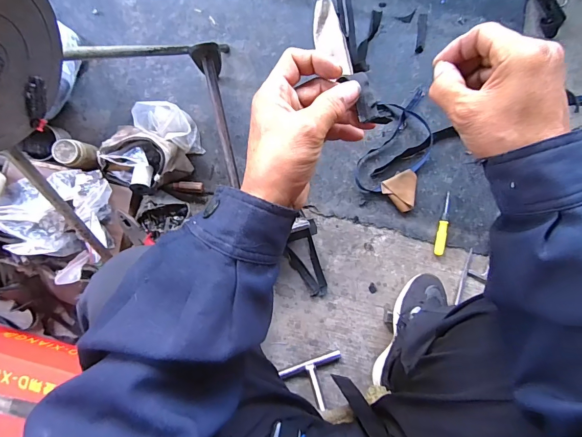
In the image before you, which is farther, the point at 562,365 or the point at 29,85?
the point at 29,85

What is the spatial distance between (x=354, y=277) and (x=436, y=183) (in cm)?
25.9

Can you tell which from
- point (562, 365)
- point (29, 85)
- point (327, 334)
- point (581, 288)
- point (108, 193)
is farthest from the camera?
point (327, 334)

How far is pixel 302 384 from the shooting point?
0.738m

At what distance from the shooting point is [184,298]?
0.265 m

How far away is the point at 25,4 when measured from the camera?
32.7cm

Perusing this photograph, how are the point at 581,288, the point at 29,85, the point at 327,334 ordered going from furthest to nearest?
the point at 327,334, the point at 29,85, the point at 581,288

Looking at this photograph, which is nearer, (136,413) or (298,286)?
(136,413)

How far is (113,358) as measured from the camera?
264mm

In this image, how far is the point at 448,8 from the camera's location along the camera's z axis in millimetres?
751

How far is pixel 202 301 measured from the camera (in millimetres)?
261

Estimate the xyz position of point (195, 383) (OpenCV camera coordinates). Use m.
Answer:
(-0.075, 0.129, 0.281)

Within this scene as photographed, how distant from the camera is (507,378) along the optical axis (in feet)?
0.969

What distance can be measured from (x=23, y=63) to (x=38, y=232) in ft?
1.116

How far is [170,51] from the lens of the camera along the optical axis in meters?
0.581

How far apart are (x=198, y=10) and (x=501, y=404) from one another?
0.816 meters

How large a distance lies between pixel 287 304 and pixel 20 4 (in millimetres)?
609

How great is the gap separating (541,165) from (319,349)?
1.913 feet

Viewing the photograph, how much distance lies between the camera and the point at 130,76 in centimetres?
73.2

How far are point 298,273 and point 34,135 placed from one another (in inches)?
22.29

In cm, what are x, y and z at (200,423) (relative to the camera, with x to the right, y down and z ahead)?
(-6.7, 15.1, 26.6)

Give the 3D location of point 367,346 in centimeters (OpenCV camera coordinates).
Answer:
(15.7, 26.3, 74.0)

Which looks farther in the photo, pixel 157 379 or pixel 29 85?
pixel 29 85
